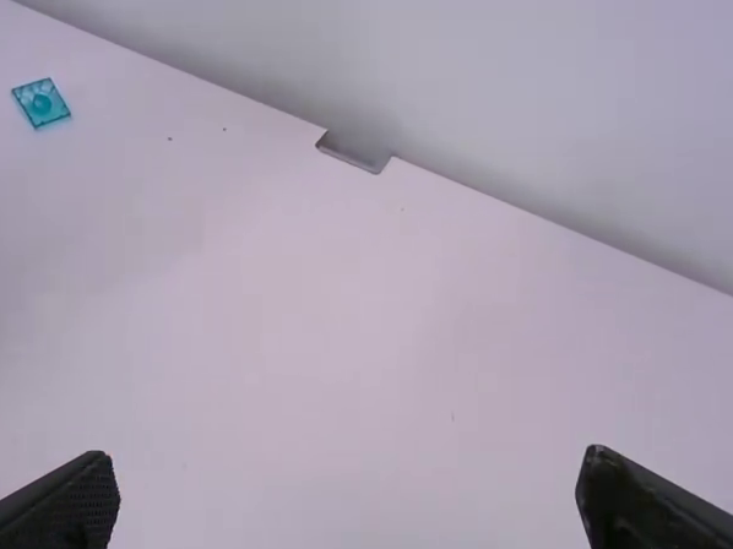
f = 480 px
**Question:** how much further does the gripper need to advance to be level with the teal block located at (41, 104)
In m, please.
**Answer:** The fingertips would draw even with the teal block located at (41, 104) after a forward move of 0.364 m.

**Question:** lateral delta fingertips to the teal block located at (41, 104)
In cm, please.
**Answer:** The lateral shift required before the jaws line up with the teal block located at (41, 104) is 25.8 cm left.

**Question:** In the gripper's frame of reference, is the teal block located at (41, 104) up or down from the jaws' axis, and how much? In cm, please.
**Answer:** The up/down move of the end effector in its own frame that lines it up with the teal block located at (41, 104) is 4.6 cm up.

